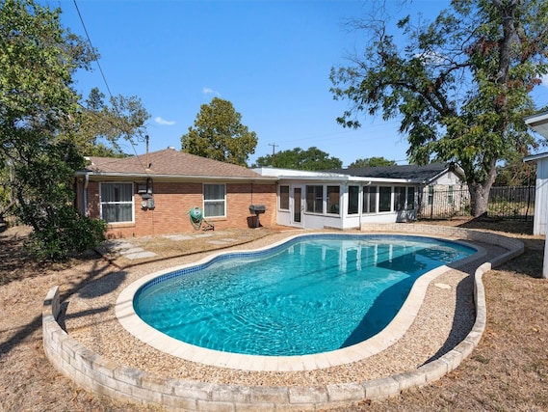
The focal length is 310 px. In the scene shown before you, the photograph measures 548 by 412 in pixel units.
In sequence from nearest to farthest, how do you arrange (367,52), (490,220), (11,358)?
1. (11,358)
2. (490,220)
3. (367,52)

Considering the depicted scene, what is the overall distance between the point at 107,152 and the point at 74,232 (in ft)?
75.7

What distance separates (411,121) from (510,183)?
52.9 feet

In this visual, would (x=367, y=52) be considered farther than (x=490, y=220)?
Yes

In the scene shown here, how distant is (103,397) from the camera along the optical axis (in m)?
3.17

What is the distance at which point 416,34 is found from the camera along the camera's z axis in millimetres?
17697

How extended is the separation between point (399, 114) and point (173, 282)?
16.2 m

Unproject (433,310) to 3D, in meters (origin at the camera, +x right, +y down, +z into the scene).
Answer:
(2.69, 1.75, 5.22)

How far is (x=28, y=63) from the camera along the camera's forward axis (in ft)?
21.3

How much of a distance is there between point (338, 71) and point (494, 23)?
324 inches

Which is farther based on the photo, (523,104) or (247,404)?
(523,104)

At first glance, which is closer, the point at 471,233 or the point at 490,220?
the point at 471,233

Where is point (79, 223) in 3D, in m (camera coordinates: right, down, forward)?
(-5.00, 0.45, 8.05)

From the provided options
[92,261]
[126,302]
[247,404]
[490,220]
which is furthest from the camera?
[490,220]

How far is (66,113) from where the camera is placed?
6827mm

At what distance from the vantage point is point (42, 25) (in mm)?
6868

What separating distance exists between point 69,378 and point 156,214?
10037 millimetres

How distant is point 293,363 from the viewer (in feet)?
12.0

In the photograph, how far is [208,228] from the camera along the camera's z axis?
564 inches

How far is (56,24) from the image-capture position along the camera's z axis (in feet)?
23.2

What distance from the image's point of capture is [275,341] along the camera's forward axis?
16.3ft

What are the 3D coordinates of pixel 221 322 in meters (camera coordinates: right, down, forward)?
(-0.96, 2.11, 5.64)

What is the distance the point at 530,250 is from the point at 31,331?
1216cm
